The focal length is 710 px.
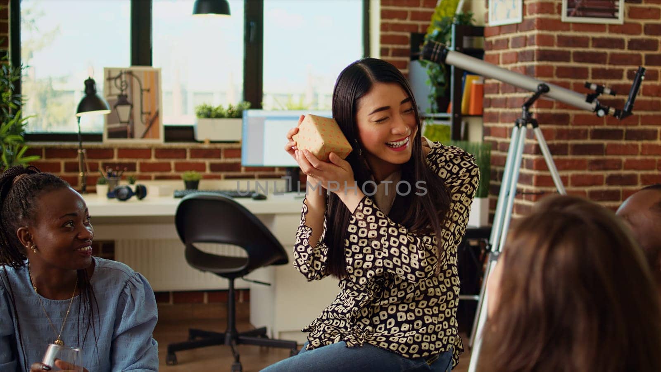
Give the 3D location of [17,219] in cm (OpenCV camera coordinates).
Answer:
(-69, 7, 156)

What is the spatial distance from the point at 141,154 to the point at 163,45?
2.18 ft

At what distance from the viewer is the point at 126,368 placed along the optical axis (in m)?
1.53

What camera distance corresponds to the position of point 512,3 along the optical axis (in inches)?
137

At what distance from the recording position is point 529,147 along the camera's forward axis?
339cm

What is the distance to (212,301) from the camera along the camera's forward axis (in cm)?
434

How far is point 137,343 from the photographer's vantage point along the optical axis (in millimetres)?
1550

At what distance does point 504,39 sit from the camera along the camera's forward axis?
3570mm

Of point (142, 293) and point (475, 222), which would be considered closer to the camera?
point (142, 293)

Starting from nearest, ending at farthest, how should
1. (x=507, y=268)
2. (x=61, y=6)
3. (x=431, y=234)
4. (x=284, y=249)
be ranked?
(x=507, y=268) → (x=431, y=234) → (x=284, y=249) → (x=61, y=6)

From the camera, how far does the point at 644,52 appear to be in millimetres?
3475

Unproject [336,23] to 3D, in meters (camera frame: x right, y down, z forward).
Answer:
(0.04, -1.02, 4.45)

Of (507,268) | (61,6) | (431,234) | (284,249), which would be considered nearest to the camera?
(507,268)

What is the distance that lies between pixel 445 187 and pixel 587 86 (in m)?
1.92

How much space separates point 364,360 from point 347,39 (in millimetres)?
3265

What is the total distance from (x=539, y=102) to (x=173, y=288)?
7.65 ft

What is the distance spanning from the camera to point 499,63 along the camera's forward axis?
363cm

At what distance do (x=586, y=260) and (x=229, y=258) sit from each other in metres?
2.90

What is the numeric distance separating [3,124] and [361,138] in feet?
8.67

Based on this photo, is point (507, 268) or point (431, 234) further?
point (431, 234)

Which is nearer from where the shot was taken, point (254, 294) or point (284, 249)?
point (284, 249)

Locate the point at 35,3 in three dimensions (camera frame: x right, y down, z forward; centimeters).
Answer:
(-168, -103, 402)

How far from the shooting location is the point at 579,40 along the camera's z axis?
336cm
